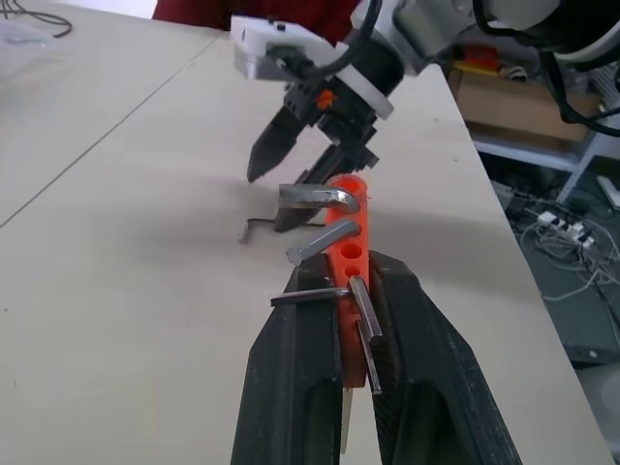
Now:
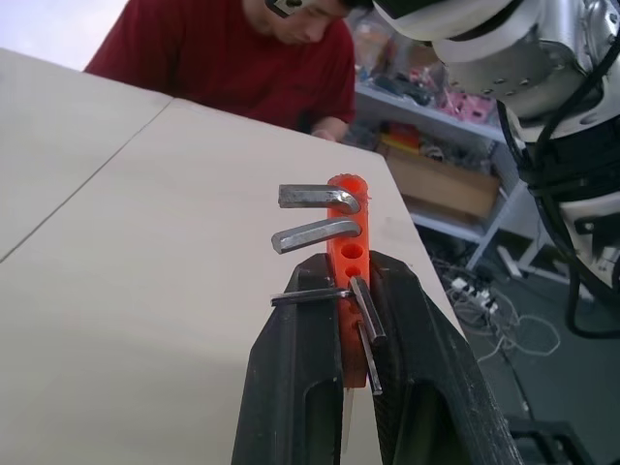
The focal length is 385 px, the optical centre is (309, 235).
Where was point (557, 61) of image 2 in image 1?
out of view
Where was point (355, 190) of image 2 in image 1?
on the gripper
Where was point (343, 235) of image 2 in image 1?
on the gripper
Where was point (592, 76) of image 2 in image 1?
out of view
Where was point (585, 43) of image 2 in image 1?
out of view
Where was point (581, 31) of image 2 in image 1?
out of view
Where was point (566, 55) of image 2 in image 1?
out of view
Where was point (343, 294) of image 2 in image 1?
on the gripper
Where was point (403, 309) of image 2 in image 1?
on the gripper
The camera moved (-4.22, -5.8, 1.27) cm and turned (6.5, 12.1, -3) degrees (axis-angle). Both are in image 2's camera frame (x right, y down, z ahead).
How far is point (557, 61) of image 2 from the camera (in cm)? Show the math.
In image 1: out of view, so can't triangulate
Estimated depth ≈ 19.0 cm
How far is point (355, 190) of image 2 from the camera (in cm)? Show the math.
In image 1: it moves with the camera, so can't triangulate
Estimated depth ≈ 8.3 cm
